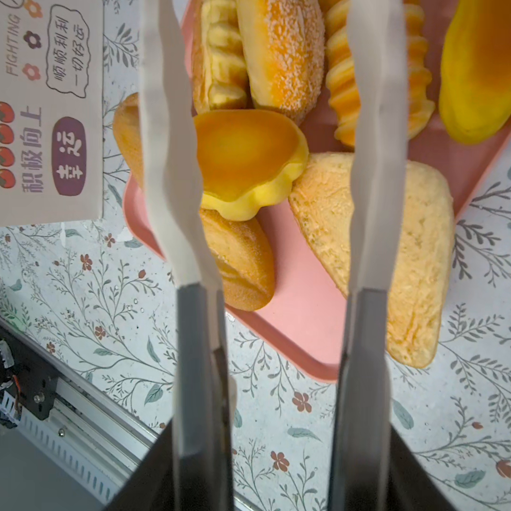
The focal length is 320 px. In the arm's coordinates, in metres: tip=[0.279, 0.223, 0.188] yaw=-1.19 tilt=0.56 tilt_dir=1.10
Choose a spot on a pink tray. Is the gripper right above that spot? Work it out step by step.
Pink tray: pixel (300, 322)
Going straight down, the gripper lands at: (276, 409)
Offset right in the picture ~ -0.049 m, after correcting for the viewing angle (in raw pixels, the point is right of the landing spot)
Offset up in the picture ~ -0.034 m, after correcting for the viewing angle (in raw pixels, the point is above the landing spot)
Picture right, in the arm's axes = (cos(yaw), sin(yaw)) = (cos(-1.19), sin(-1.19)) = (0.372, -0.928)
Picture up, in the arm's axes = (-sin(yaw), cos(yaw)) = (0.928, 0.372)
Move = offset right * picture right + offset up * picture up = -0.049 * (0.372, -0.928) + (-0.034) * (0.928, 0.372) = (-0.050, 0.033) m
New position = tip + move = (0.279, 0.223) + (-0.050, 0.033) = (0.229, 0.256) m
Distance to move = sqrt((-0.050)**2 + 0.033**2) = 0.060 m
Lined up (within 0.02 m)? 0.060 >= 0.02, so no
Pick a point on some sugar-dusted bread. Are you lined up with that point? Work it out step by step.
Sugar-dusted bread: pixel (319, 197)
Going straight down, the gripper lands at: (276, 409)
Offset right in the picture ~ -0.022 m, after correcting for the viewing angle (in raw pixels, the point is right of the landing spot)
Offset up in the picture ~ 0.064 m
Picture right, in the arm's axes = (cos(yaw), sin(yaw)) = (cos(-1.19), sin(-1.19)) = (0.372, -0.928)
Picture up, in the arm's axes = (-sin(yaw), cos(yaw)) = (0.928, 0.372)
Move = offset right * picture right + offset up * picture up = -0.022 * (0.372, -0.928) + 0.064 * (0.928, 0.372) = (0.051, 0.044) m
New position = tip + move = (0.279, 0.223) + (0.051, 0.044) = (0.330, 0.267) m
Distance to move = sqrt(0.051**2 + 0.044**2) = 0.067 m
Lined up (within 0.02 m)? 0.067 >= 0.02, so no
